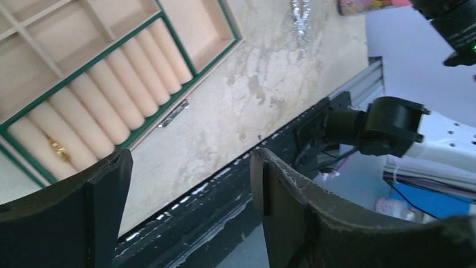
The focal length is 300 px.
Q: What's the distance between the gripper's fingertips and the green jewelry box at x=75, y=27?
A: ~14.4 cm.
